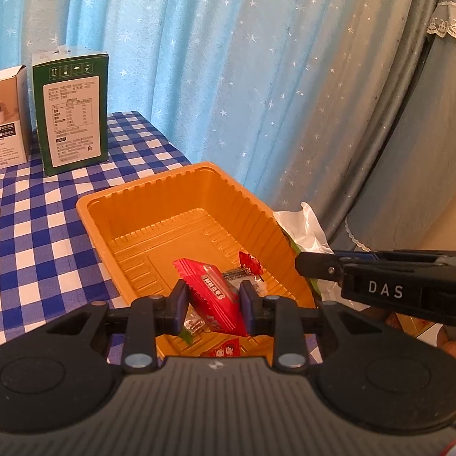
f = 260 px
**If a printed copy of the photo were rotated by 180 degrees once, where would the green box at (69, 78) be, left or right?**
right

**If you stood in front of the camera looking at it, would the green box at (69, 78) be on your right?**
yes

